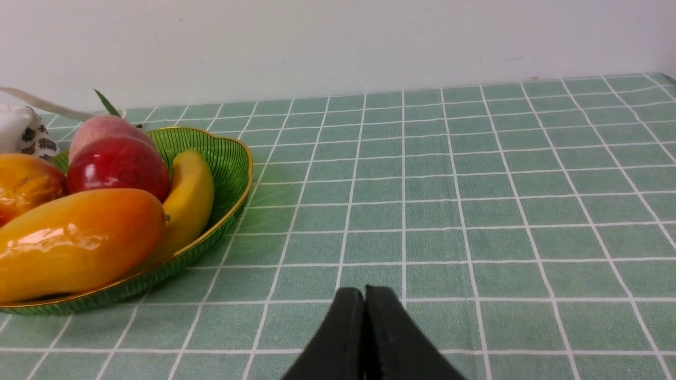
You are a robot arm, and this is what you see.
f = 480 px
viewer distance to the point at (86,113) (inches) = 25.2
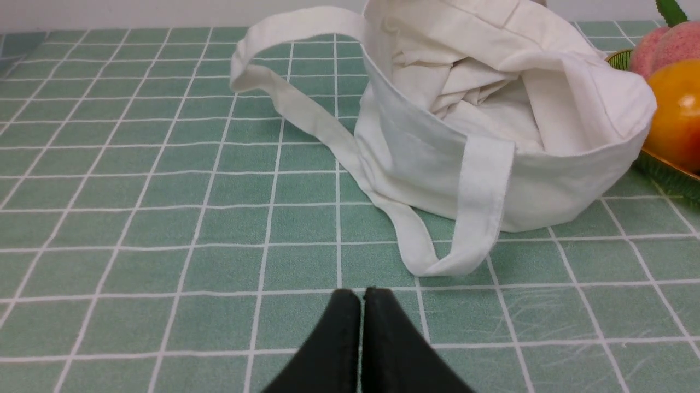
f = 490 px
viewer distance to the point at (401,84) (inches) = 16.4
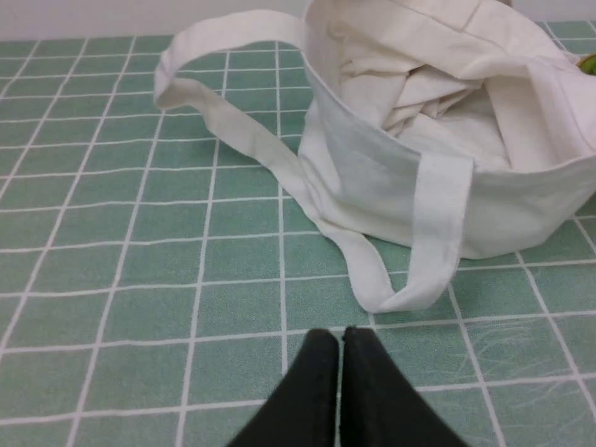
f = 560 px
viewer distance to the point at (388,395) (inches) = 3.4
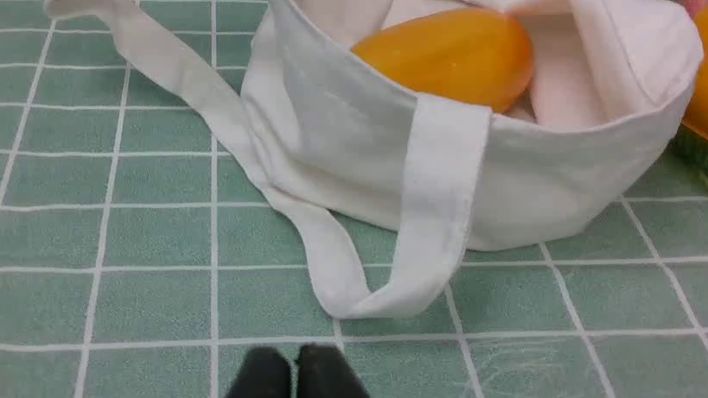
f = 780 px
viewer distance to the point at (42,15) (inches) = 17.6
